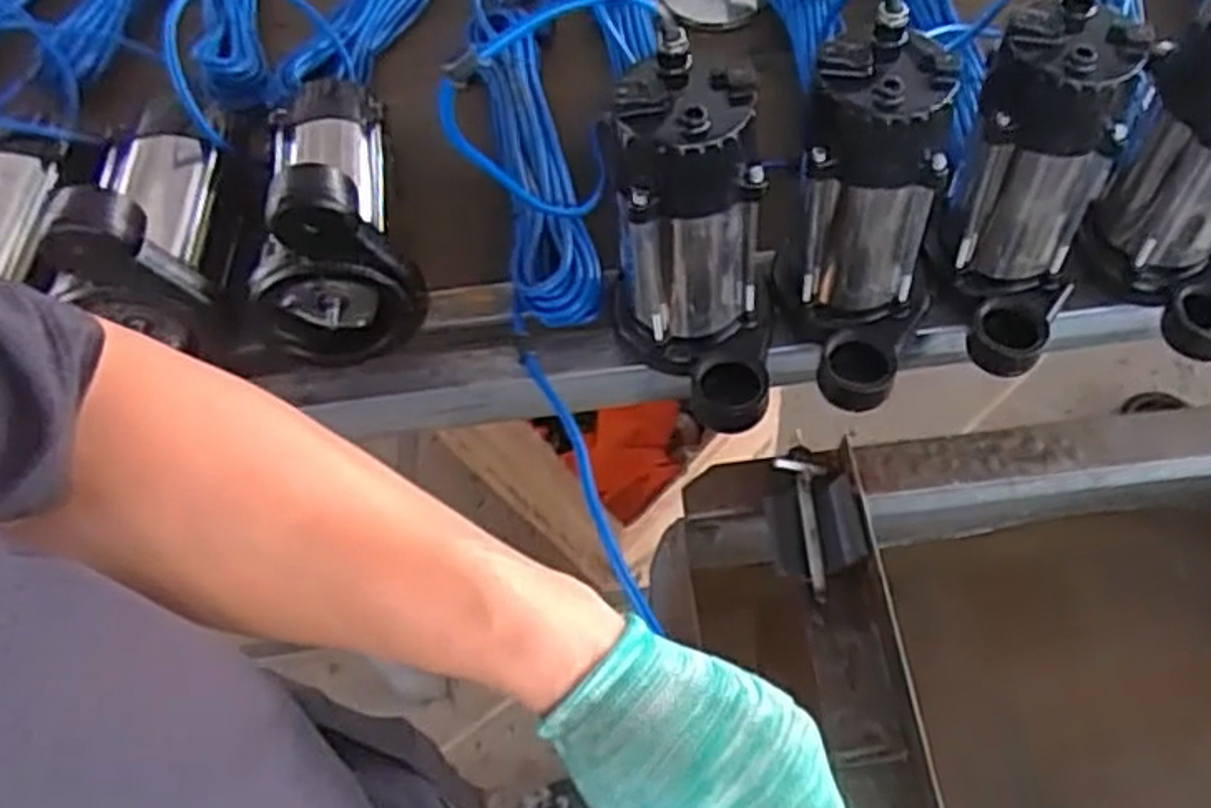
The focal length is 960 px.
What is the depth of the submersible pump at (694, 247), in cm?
65.3
